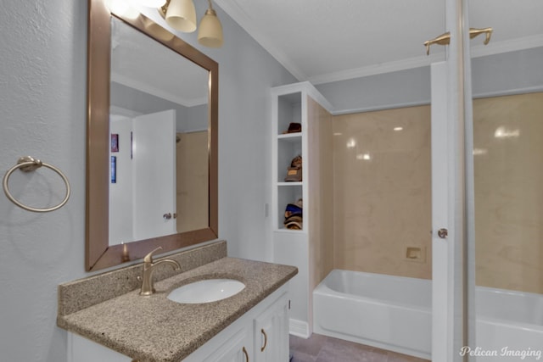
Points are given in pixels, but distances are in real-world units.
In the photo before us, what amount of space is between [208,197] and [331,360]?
58.0 inches

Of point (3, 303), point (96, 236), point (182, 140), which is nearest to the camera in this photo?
point (3, 303)

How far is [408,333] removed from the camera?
208 cm

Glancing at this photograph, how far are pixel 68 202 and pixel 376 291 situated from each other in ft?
8.97

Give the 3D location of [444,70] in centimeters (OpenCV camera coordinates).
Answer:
(103, -66, 170)

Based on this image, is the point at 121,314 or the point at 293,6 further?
the point at 293,6

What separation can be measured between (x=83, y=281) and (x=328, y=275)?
2.28 m

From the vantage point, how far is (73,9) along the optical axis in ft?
3.40

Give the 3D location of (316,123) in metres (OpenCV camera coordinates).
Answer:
(0.41, -0.53, 2.60)

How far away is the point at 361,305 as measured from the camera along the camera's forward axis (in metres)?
2.24

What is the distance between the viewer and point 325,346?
2.20 meters

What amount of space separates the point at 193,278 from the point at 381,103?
2440mm

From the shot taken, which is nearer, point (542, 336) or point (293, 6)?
point (542, 336)

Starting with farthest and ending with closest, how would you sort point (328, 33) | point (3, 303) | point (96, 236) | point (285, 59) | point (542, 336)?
point (285, 59)
point (328, 33)
point (96, 236)
point (3, 303)
point (542, 336)

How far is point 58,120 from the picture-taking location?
99 cm

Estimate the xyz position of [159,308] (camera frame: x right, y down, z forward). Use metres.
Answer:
(-0.41, 0.46, 1.03)

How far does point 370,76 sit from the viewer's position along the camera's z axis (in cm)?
289

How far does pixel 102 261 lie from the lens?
110cm

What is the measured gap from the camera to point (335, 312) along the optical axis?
2.32m

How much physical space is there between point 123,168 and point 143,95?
0.36 m

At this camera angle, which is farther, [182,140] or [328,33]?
[328,33]

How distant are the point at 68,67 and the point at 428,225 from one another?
2889 mm

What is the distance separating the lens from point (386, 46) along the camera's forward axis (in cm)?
243
